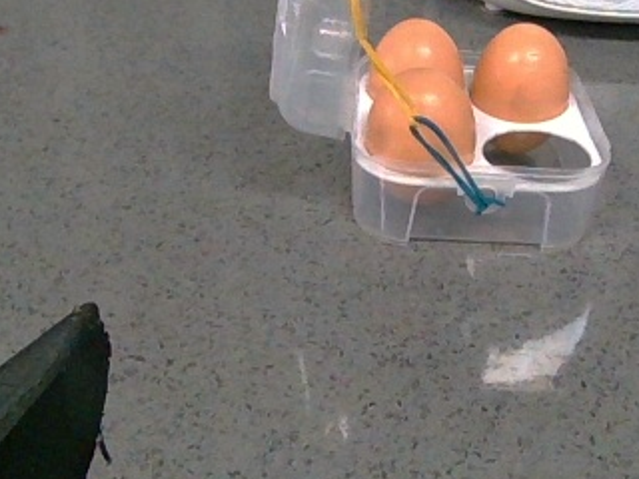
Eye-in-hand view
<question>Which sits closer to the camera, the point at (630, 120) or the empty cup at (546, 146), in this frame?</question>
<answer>That would be the empty cup at (546, 146).</answer>
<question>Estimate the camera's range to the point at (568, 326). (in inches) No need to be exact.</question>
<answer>I'd estimate 11 inches.</answer>
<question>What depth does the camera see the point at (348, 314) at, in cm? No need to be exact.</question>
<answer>28 centimeters or so.</answer>
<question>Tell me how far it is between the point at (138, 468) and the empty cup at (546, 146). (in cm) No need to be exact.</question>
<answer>My estimate is 20 centimeters.</answer>
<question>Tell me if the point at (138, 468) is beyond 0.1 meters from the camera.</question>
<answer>Yes.</answer>
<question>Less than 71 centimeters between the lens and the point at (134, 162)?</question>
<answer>Yes.</answer>
